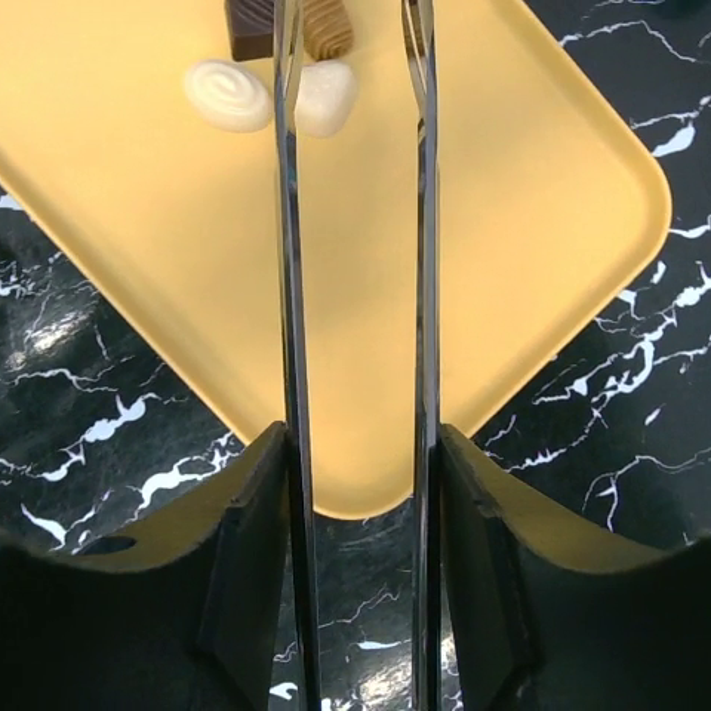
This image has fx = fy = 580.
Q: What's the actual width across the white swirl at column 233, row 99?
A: 0.036 m
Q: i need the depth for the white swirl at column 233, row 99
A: 0.242 m
